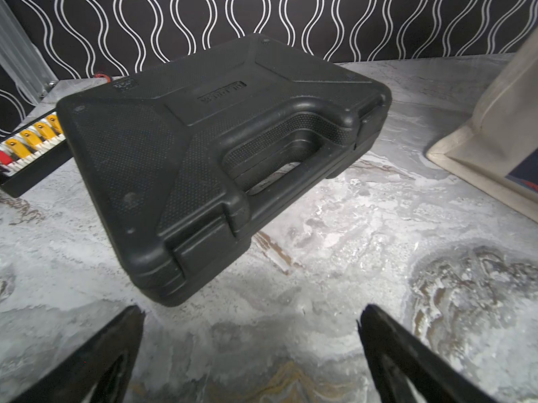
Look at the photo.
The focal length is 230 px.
Left/right offset of the connector board @ (x=29, y=139) with respect to the end effector? Roughly is fine. -> 224 mm left
In the approach direction, what's the distance between the fingertips and the connector board @ (x=29, y=139)? Roughly is fine. -> 162 mm
would 33 mm of forward travel leave the gripper short of the closed black case @ (x=214, y=157) -> Yep
How far left or right should I steer the arm to line up with the closed black case @ (x=214, y=157)? Roughly is fine. -> 25 mm left
Up or down relative to the camera picture to get the arm pointing at the connector board @ (x=29, y=139)? -> Up
